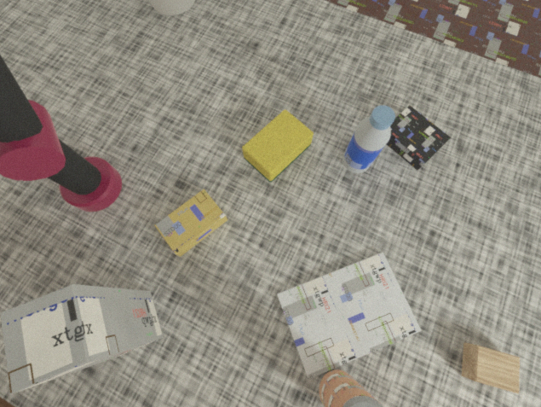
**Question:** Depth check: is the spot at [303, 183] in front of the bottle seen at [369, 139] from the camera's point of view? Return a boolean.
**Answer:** false

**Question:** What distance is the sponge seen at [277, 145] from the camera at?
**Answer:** ~49.7 cm

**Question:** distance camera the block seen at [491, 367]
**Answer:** ~40.4 cm

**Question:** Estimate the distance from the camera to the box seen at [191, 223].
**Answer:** ~46.8 cm

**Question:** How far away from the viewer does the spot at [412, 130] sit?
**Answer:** ~51.4 cm

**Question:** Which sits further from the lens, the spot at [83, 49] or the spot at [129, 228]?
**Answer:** the spot at [83, 49]

